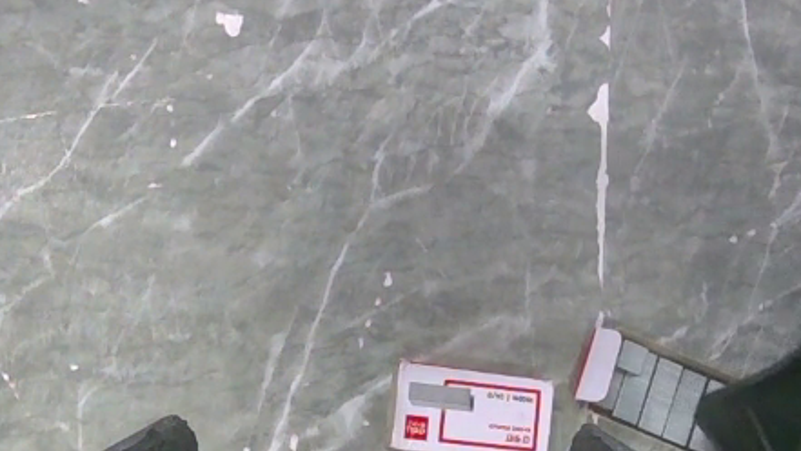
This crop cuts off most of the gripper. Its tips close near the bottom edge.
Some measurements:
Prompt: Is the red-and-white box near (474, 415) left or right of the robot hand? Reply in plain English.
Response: With respect to the fingers, the red-and-white box near (474, 415) is located on the right.

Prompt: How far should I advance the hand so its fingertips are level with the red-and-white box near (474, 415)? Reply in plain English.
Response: The remaining forward travel before the fingers are even with the red-and-white box near (474, 415) is 10.8 centimeters.

